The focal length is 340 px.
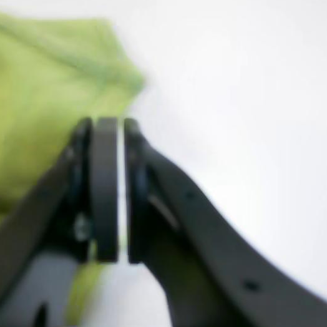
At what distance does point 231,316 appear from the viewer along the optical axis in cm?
5.6

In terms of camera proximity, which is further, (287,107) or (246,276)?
(287,107)

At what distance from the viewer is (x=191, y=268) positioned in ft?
0.231

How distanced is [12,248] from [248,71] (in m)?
0.193

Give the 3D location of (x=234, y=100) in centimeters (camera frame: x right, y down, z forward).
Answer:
(4.2, -3.8, 21.7)

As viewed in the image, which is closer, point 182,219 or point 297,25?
point 182,219

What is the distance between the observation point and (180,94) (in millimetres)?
210

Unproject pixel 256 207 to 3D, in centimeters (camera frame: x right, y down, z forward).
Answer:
(5.3, 2.6, 20.9)

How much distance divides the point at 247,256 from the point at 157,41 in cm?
17.2

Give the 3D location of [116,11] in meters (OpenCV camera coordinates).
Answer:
(-0.029, -0.092, 0.209)

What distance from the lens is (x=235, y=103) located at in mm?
217

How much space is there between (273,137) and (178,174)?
141mm

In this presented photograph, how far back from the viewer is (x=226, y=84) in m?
0.217

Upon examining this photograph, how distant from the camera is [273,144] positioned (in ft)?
0.714

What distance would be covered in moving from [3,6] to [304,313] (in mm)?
214

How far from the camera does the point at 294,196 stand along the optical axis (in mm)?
215

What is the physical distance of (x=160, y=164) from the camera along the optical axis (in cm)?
9.5

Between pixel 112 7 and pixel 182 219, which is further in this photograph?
pixel 112 7

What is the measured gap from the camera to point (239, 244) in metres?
0.070

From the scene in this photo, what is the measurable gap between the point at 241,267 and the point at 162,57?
17.0 cm

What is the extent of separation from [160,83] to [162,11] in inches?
1.82
